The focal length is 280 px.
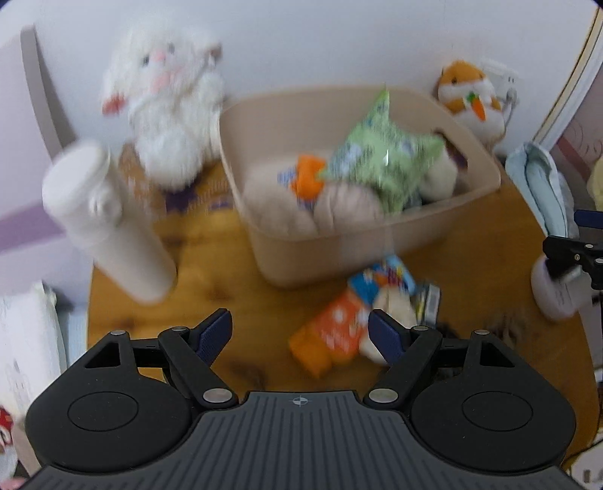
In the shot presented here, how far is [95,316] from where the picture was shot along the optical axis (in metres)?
0.267

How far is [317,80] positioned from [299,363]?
446mm

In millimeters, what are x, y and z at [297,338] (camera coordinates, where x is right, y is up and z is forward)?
(-8, -82, 260)

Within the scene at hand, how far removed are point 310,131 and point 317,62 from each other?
0.488 ft

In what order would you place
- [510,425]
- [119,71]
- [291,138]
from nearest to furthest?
[510,425] → [119,71] → [291,138]

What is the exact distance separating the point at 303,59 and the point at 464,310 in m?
0.449

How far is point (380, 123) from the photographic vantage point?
0.272 meters

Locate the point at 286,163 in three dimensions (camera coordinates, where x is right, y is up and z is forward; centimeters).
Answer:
(-2.8, 12.8, 39.0)

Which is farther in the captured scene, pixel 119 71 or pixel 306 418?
pixel 119 71

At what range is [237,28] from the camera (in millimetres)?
308

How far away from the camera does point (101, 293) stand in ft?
0.924

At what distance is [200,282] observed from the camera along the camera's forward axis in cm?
30.4

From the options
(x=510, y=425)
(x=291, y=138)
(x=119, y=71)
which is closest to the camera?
(x=510, y=425)

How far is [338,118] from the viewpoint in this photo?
0.378 m

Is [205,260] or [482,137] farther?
[482,137]

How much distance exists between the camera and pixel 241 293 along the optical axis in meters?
0.301

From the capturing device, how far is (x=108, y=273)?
211 millimetres

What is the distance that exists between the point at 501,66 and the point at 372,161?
22.75 inches

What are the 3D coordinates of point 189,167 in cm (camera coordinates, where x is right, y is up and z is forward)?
(-14.1, 10.3, 30.8)

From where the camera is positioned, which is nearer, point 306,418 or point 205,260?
point 306,418

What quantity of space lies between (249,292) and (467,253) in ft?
0.976

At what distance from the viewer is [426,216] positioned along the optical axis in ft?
0.849

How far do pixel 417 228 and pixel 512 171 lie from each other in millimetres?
510
